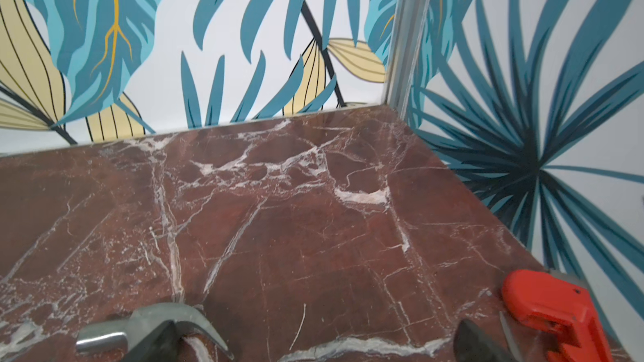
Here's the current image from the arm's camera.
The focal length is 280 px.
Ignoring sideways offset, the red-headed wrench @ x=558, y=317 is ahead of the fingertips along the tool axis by 8 centimetres.
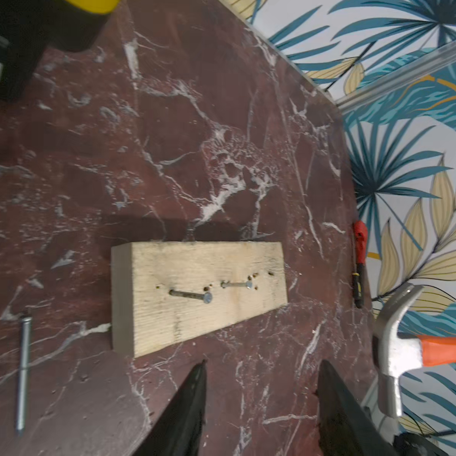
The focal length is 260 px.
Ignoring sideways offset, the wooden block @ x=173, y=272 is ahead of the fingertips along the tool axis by 12 centimetres.
